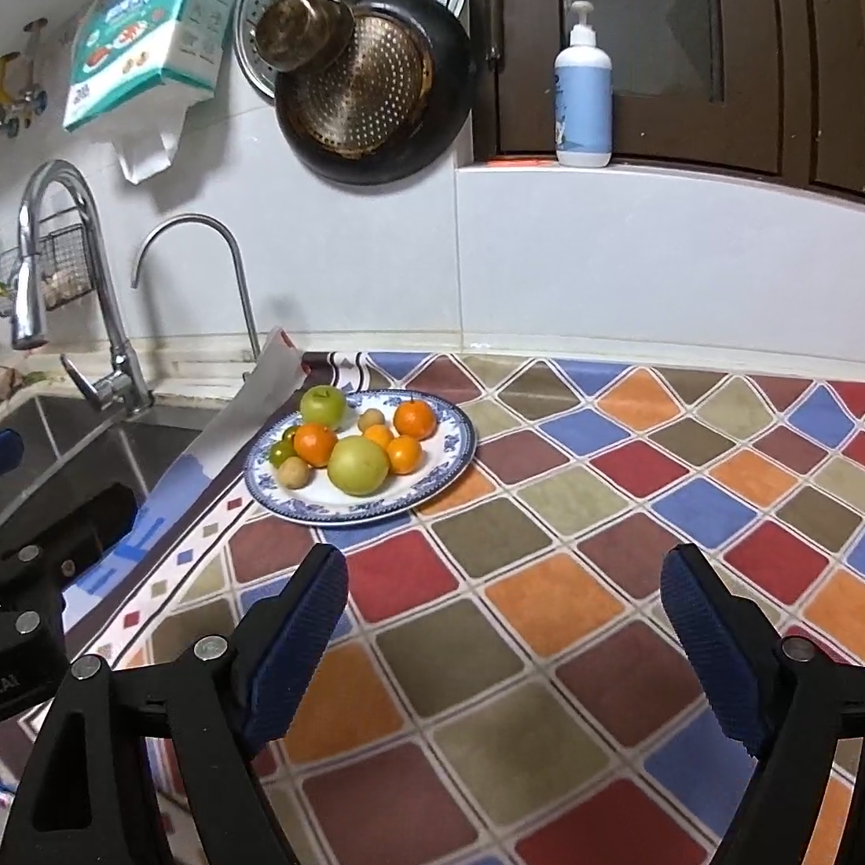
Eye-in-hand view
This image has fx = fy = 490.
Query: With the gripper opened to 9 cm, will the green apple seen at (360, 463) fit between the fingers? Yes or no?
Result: Yes
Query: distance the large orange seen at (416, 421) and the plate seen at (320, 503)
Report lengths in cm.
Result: Approx. 12.1 cm
